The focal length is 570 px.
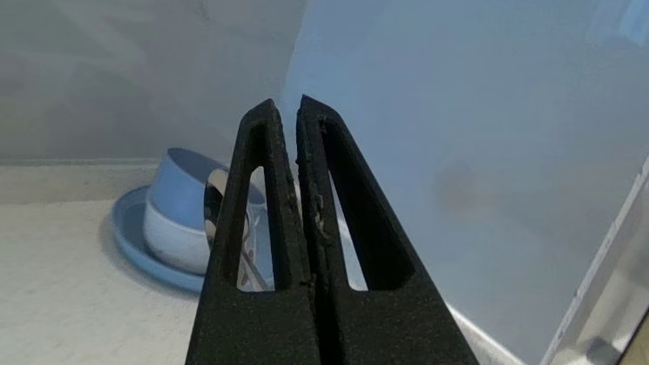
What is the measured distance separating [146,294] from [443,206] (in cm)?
26.8

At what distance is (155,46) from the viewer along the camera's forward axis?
0.615m

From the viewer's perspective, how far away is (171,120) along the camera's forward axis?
0.667 m

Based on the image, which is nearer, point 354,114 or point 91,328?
point 91,328

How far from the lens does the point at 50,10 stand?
1.696 ft

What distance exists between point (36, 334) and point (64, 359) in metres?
0.032

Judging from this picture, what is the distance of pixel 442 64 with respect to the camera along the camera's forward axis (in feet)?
1.658

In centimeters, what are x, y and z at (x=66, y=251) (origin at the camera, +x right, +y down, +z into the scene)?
(-23.7, 6.4, 49.8)

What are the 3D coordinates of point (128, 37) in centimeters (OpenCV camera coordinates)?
(-21.4, -15.7, 58.6)

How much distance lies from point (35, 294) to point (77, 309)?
0.120 ft

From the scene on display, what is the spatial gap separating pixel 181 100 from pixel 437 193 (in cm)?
32.9

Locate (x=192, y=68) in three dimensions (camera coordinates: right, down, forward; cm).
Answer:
(-16.2, -13.8, 66.4)

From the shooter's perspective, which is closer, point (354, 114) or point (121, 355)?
point (121, 355)

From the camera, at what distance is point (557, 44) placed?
1.411 ft

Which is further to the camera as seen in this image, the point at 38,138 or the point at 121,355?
the point at 38,138

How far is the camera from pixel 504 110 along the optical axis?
1.519 feet

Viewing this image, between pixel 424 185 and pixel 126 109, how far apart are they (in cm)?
33.9

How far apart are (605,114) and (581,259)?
0.102 metres

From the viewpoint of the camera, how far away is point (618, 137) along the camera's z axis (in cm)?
40.2

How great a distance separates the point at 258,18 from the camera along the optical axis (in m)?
0.681

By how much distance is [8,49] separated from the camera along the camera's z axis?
0.506 meters
